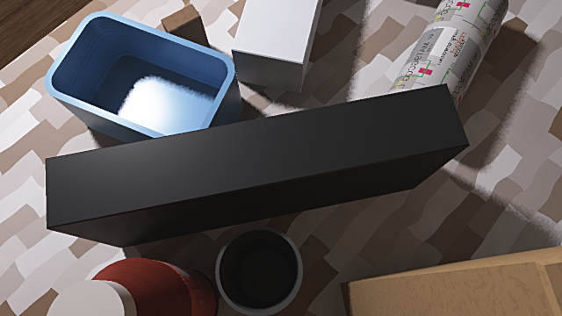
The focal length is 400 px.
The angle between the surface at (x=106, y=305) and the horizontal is 0°.
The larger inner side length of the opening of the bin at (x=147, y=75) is 11.9 cm.
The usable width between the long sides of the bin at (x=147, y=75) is 7.0 cm.
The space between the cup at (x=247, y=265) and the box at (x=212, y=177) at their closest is 1.6 cm.
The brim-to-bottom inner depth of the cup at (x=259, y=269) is 7.6 cm.
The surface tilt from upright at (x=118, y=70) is 90°.
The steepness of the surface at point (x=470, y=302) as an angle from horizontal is 90°.
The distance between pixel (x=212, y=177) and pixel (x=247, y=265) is 11.0 cm.
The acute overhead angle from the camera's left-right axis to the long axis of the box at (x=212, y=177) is 11°.
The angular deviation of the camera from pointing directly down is 18°.
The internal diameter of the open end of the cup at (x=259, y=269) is 4.6 cm.
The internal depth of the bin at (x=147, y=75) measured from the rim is 5.4 cm.
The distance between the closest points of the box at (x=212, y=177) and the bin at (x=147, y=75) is 0.9 cm.
